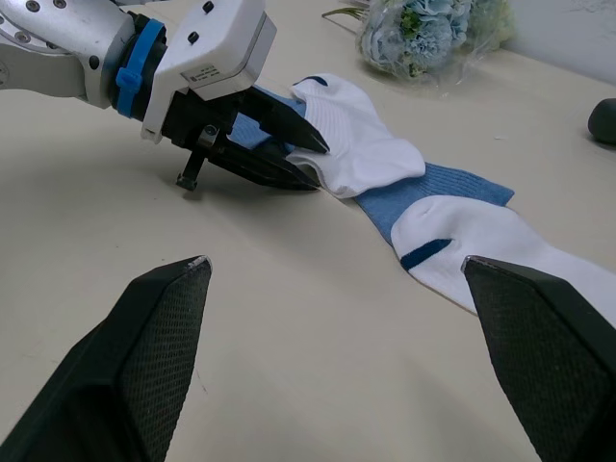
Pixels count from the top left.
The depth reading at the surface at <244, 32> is 17 cm.
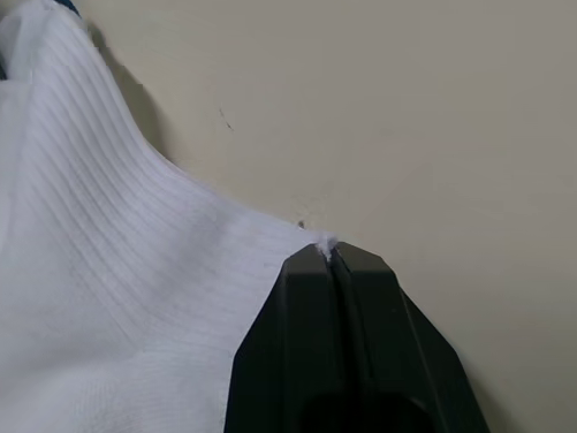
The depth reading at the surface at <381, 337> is 6 cm.
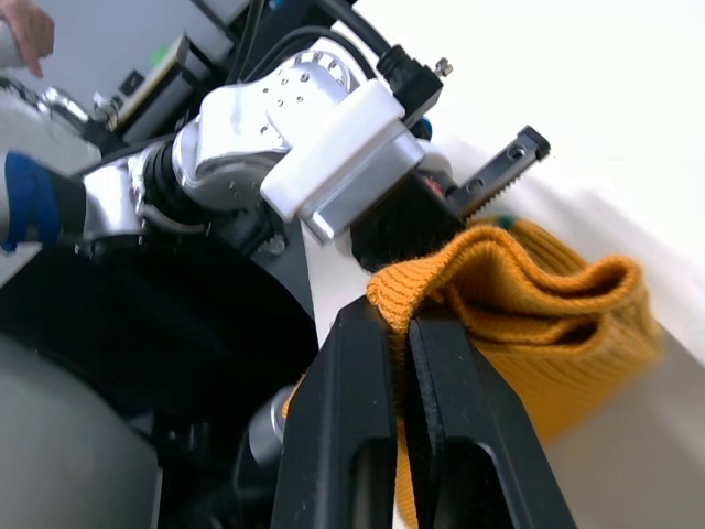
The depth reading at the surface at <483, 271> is 9 cm.
